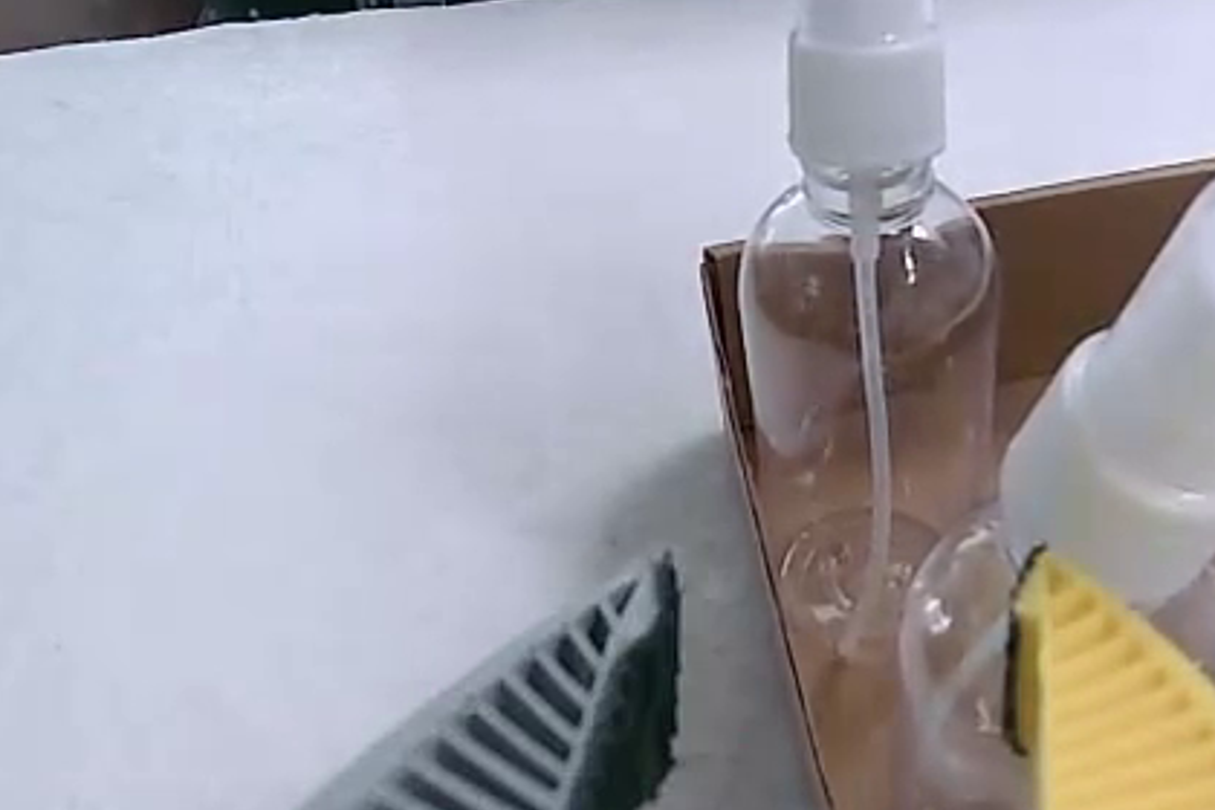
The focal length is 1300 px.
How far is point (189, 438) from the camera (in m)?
0.323
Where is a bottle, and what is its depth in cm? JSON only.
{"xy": [872, 264], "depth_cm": 20.5}
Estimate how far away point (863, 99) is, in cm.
18.8
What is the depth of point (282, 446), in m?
0.319
